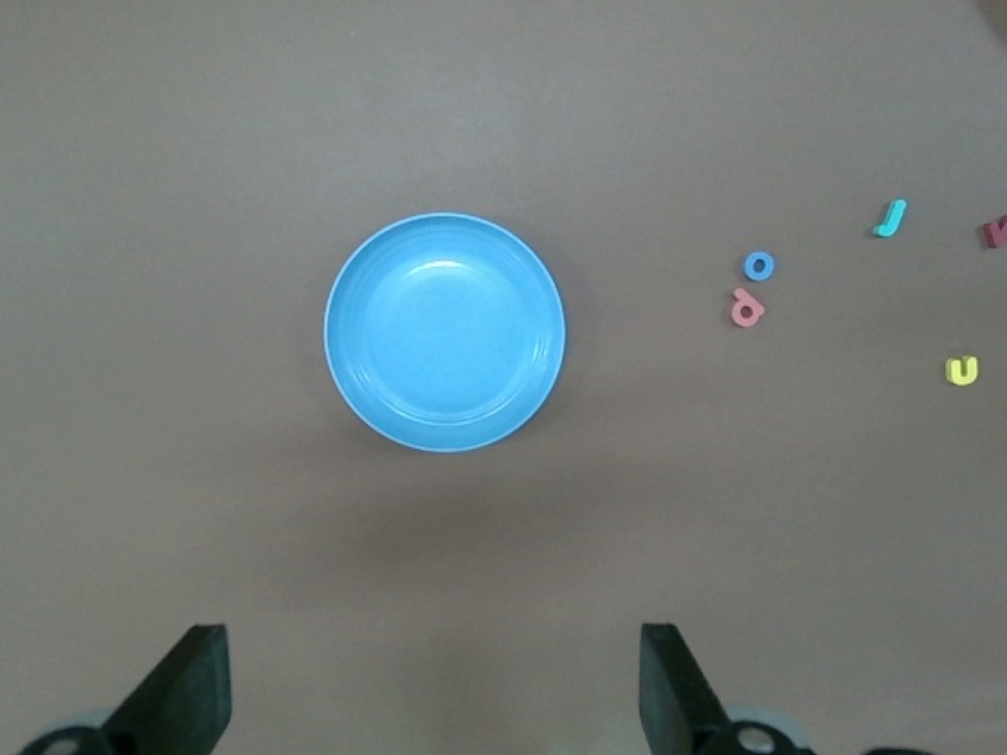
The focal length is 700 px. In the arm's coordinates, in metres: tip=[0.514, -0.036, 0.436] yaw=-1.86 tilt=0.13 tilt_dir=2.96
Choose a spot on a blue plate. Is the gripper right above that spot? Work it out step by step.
Blue plate: pixel (445, 332)
Spot straight below the gripper: (461, 338)
Offset right in the picture ≈ -0.013 m
Offset up in the picture ≈ 0.005 m
Picture right, in the arm's axes = (cos(yaw), sin(yaw)) = (cos(-1.86), sin(-1.86)) = (-0.285, -0.958)
Picture up, in the arm's axes = (-sin(yaw), cos(yaw)) = (0.958, -0.285)
Move = offset right × picture right + offset up × picture up = -0.013 × (-0.285, -0.958) + 0.005 × (0.958, -0.285) = (0.008, 0.011) m
New position = tip + move = (0.514, -0.036) + (0.008, 0.011) = (0.522, -0.025) m
Length of the move = √(0.008² + 0.011²) = 0.014 m
Lined up (within 0.02 m)? 0.014 < 0.02, so yes
